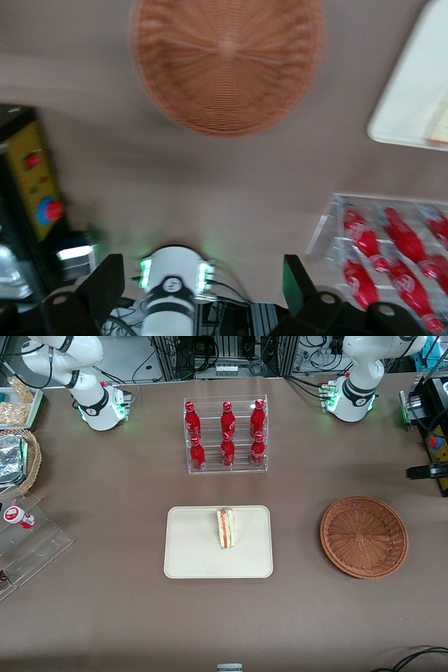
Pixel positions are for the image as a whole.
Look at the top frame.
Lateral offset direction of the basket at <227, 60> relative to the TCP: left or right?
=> right
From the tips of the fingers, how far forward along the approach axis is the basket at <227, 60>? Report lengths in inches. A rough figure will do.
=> 14
